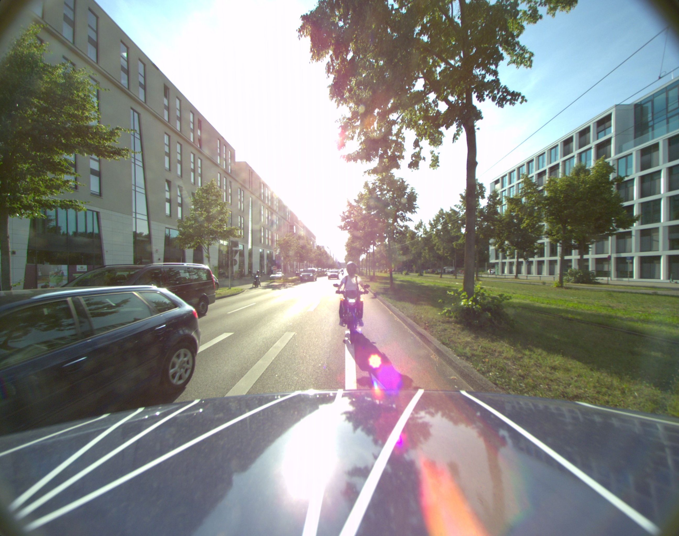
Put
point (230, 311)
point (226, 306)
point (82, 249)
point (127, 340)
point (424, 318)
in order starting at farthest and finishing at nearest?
point (82, 249), point (226, 306), point (230, 311), point (424, 318), point (127, 340)

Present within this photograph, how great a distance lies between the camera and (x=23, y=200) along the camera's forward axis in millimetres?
6657

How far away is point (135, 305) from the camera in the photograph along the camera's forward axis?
2823mm

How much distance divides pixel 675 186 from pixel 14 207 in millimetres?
51625

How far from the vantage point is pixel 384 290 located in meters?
14.7

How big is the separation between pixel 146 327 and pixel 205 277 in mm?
7088

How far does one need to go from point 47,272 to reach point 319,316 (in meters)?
22.9

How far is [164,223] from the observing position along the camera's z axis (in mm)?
28730

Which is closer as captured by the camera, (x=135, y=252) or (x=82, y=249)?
(x=82, y=249)

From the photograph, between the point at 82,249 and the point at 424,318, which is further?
the point at 82,249

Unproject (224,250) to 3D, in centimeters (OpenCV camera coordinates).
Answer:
(-2164, -376, 4450)

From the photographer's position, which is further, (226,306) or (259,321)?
(226,306)

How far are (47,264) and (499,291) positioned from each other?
31.8 meters

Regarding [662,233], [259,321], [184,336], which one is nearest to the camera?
[184,336]

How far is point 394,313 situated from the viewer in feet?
25.8

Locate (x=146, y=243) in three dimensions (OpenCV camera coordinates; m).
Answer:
(-22.16, -3.08, 27.14)

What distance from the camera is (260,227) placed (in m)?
60.4

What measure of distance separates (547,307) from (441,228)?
1103 inches

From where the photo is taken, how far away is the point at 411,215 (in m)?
15.4

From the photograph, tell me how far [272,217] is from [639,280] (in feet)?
238

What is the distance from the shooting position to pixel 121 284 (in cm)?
707

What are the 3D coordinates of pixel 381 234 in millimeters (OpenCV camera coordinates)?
(2889, -2552, 16798)

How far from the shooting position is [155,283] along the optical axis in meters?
7.64
